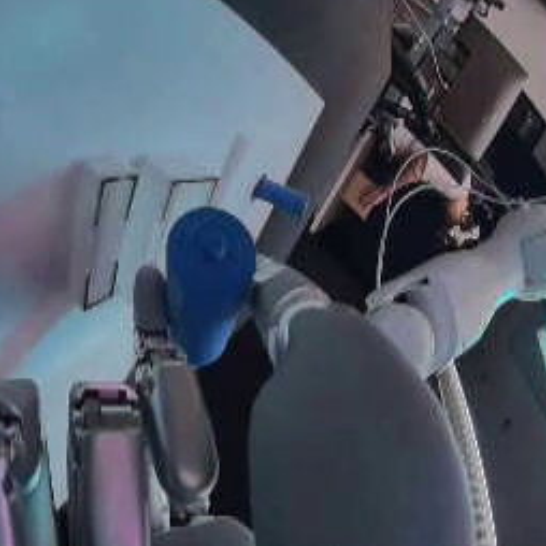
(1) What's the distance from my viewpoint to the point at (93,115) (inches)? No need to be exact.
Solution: approx. 3in
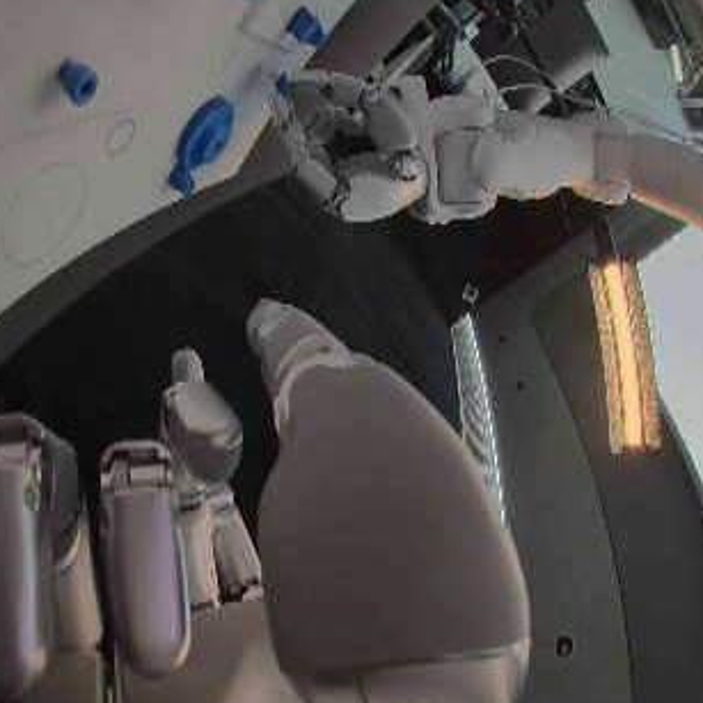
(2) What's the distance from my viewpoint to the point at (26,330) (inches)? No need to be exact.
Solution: approx. 7in
